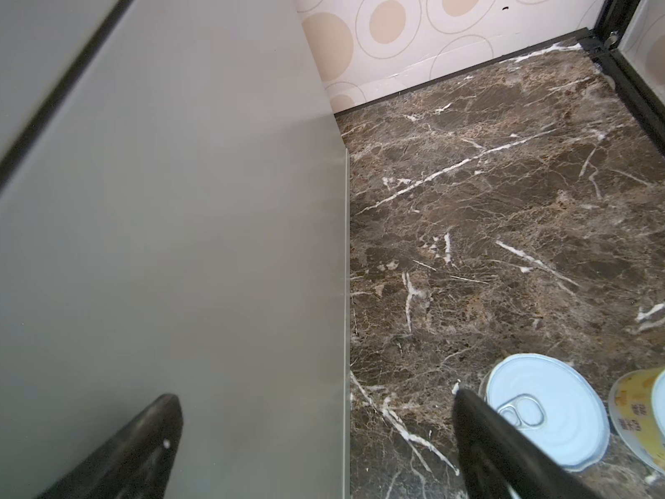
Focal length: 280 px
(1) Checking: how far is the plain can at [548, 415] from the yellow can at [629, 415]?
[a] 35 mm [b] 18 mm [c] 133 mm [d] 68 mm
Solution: d
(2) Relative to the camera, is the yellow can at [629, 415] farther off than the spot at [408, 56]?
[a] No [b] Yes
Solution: a
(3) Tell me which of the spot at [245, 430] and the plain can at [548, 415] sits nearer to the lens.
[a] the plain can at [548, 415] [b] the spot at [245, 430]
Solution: b
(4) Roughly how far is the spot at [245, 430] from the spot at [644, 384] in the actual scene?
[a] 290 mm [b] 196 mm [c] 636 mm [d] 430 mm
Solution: a
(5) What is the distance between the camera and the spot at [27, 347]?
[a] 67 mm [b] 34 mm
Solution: a
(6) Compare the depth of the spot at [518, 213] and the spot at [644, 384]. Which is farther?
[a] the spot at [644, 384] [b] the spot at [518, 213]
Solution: b
